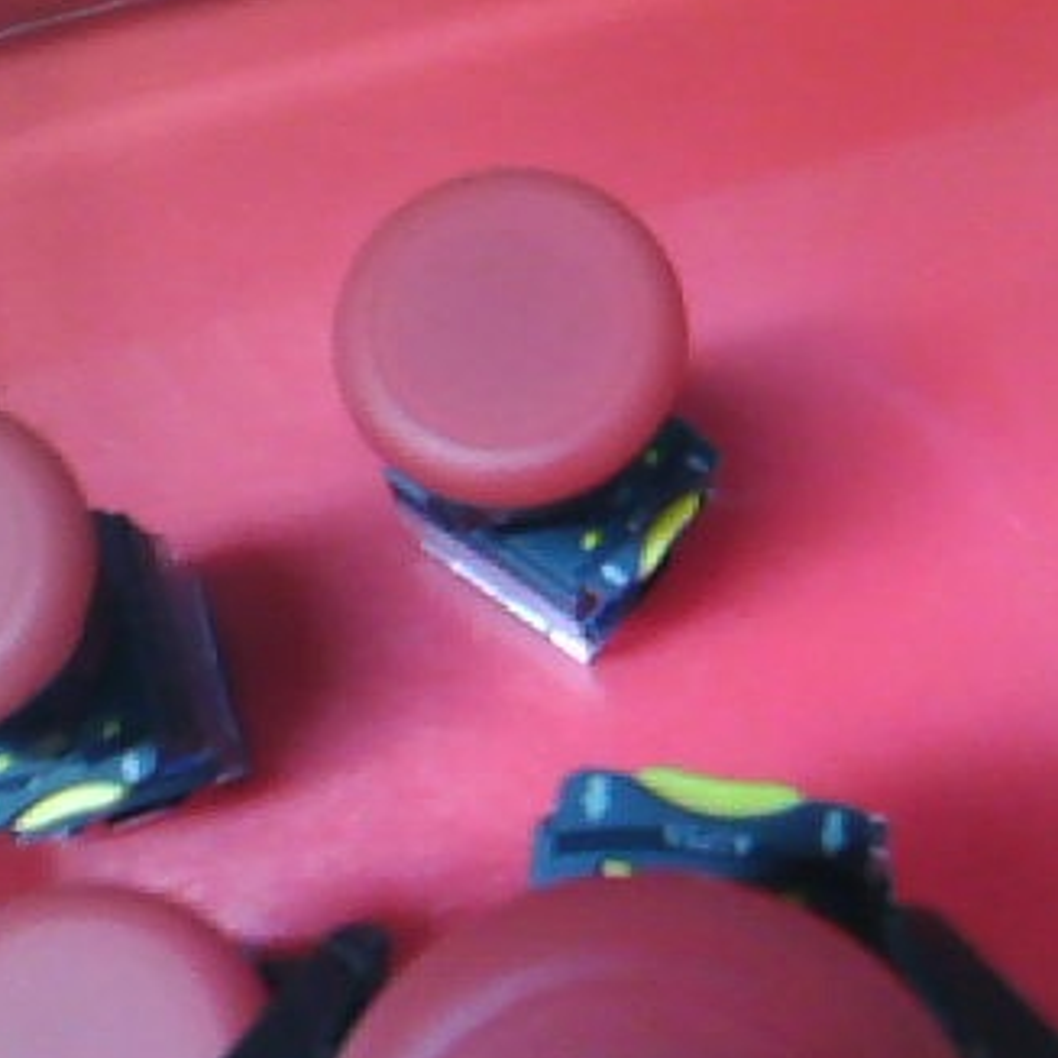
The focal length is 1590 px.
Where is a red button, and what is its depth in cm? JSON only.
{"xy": [512, 328], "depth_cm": 17.1}
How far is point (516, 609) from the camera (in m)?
0.233
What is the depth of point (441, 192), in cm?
17.5
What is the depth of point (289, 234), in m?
0.259
